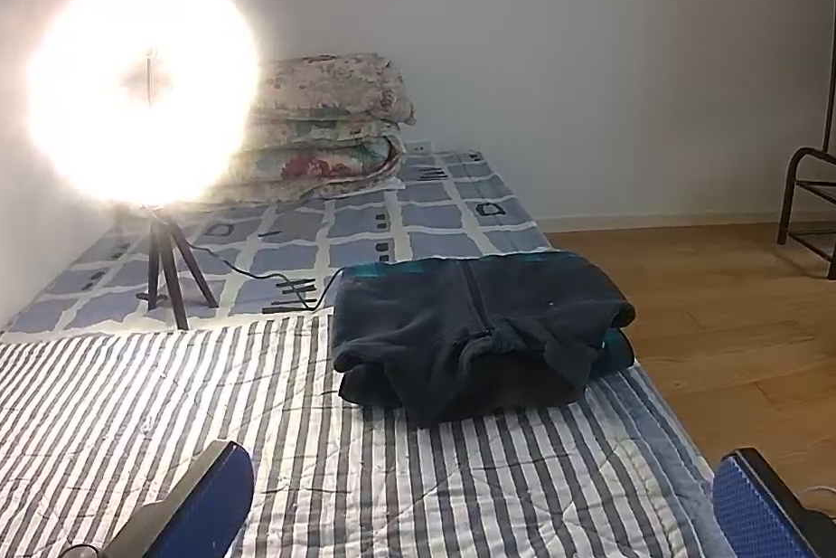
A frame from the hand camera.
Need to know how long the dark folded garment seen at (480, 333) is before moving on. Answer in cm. around 31.6cm
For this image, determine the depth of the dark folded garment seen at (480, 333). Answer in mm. around 571mm
